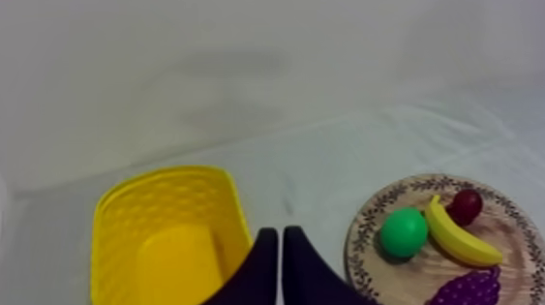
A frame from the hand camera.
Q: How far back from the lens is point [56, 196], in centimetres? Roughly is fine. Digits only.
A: 64
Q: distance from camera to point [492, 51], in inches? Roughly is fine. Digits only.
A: 32
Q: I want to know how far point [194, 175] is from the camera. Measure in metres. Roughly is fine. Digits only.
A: 0.52
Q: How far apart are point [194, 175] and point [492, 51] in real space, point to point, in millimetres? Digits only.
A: 784
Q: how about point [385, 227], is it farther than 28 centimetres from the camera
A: Yes.
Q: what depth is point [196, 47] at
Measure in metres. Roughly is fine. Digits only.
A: 0.61
